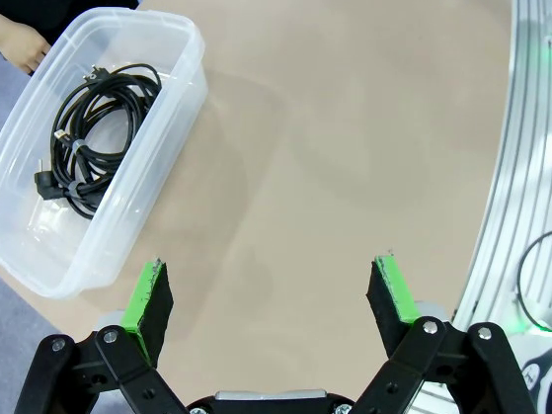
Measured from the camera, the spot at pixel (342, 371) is 35.7 cm away.
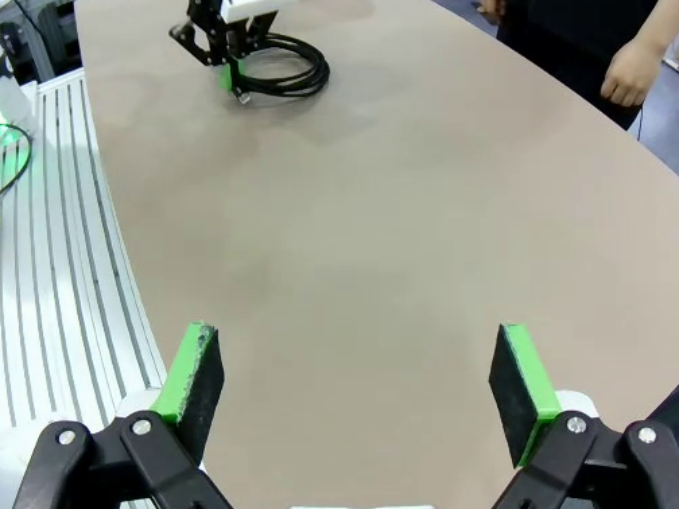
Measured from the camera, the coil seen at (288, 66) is 62.4 cm away.
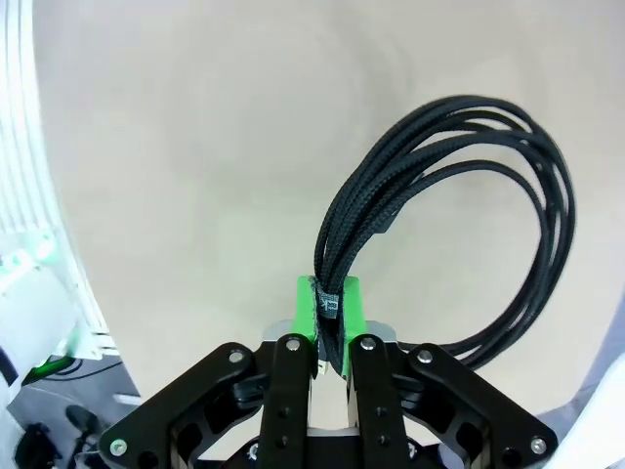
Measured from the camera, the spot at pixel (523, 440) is 6.7 cm away.
